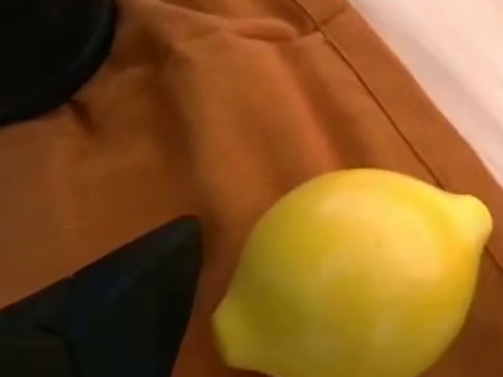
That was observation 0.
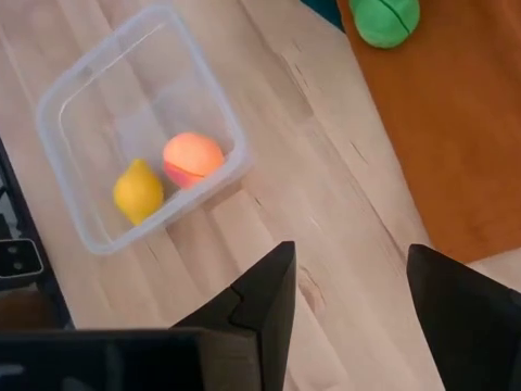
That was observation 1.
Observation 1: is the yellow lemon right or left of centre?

left

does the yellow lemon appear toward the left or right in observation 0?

right

